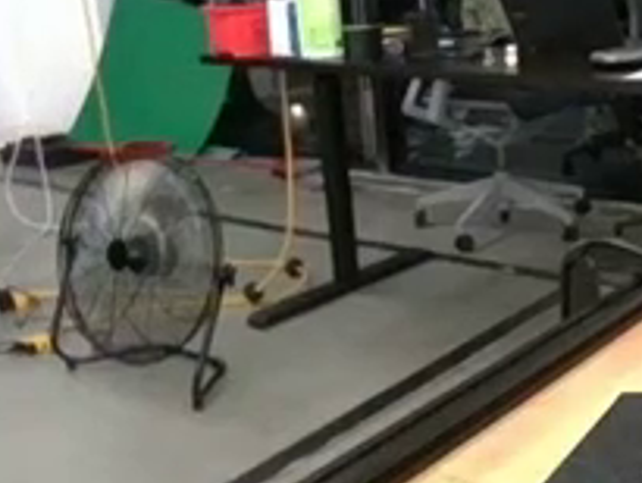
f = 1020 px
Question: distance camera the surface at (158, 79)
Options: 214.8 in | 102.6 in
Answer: 214.8 in

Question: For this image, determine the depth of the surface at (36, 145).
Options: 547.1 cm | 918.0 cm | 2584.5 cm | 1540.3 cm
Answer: 547.1 cm

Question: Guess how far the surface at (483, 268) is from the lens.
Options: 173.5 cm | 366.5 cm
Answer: 366.5 cm

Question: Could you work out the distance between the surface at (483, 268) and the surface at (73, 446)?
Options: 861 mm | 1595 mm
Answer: 1595 mm

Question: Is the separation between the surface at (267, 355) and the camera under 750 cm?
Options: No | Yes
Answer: Yes

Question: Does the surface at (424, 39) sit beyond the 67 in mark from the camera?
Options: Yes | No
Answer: Yes

